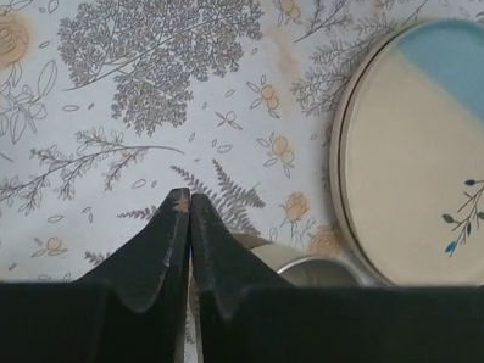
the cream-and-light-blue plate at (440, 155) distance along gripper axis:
6in.
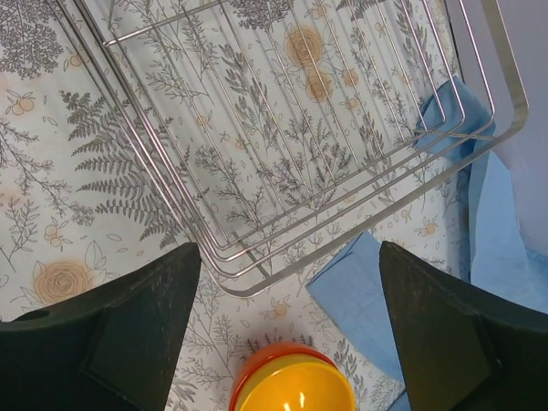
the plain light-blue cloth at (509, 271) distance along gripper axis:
5in.
